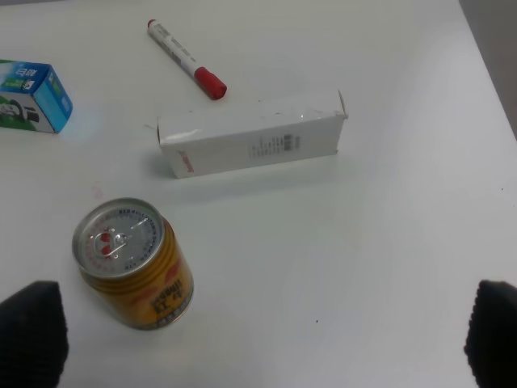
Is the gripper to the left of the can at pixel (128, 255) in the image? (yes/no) No
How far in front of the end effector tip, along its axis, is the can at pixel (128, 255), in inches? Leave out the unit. 7.0
